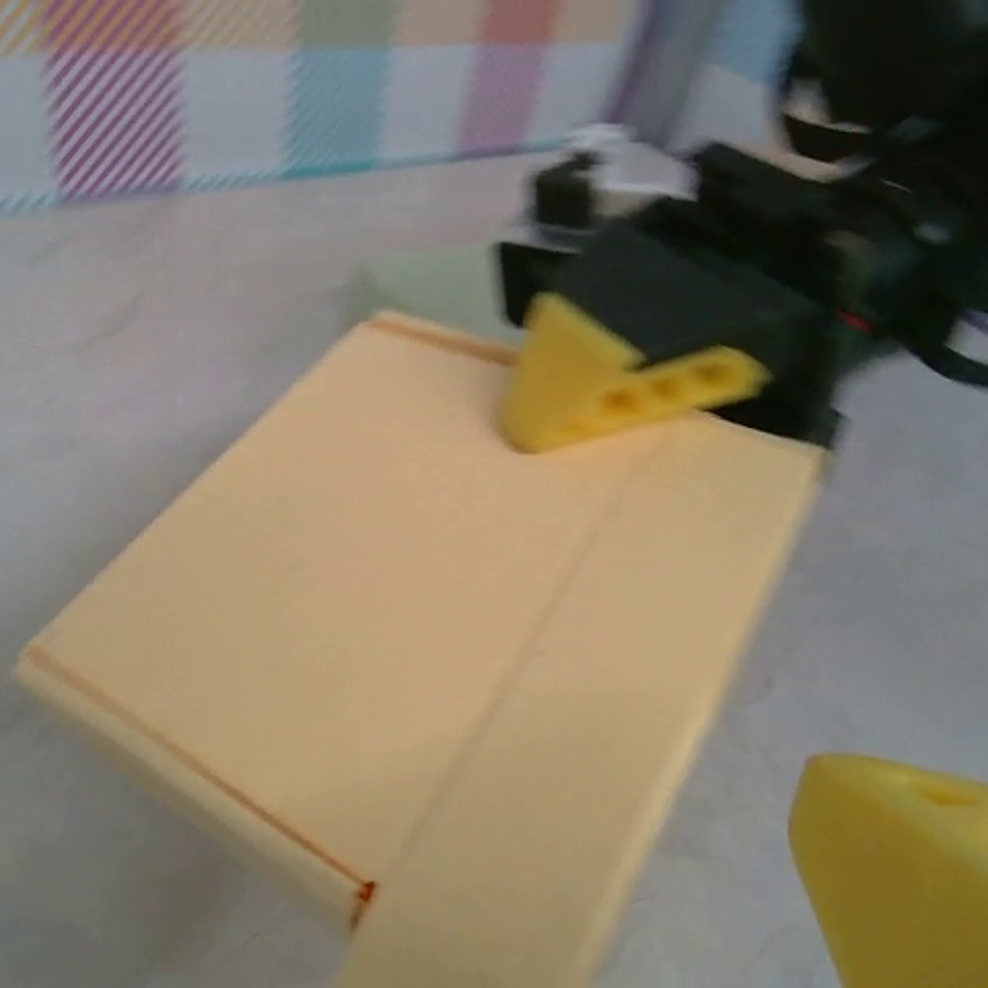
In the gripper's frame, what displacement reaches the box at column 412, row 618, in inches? 0.3 to the right; 1.3 down; 3.3 forward
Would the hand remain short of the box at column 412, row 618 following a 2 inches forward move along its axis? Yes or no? yes
